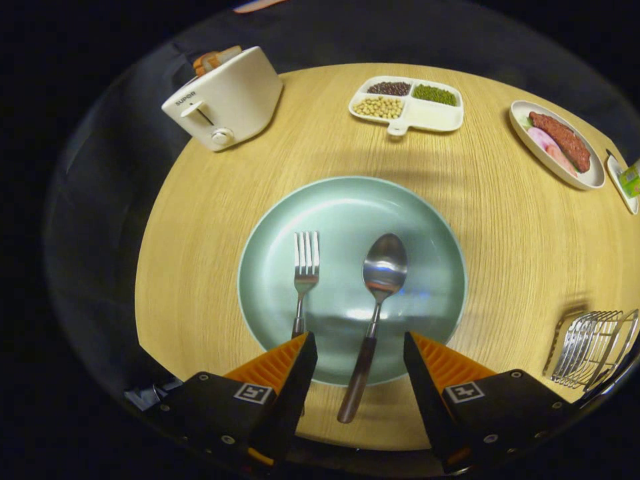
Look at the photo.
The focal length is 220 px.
Operator: How far would I have to move to get from the wooden table located at (516, 267) to pixel (507, 147) in a straight line? Use inches. Return JSON.
Robot: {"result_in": 7.6}
Operator: Can you tell how far the wooden table located at (516, 267) is from the camera? Use inches. Return JSON.
Robot: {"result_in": 6.0}
Operator: the depth at pixel (465, 184)? Use inches. Return JSON.
Robot: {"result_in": 7.7}
Operator: Is the camera closer to pixel (304, 111) than to pixel (507, 147)? Return JSON.
Robot: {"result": false}
Operator: quick q: pixel (385, 249) under 15 inches from the cam? Return JSON.
Robot: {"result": true}
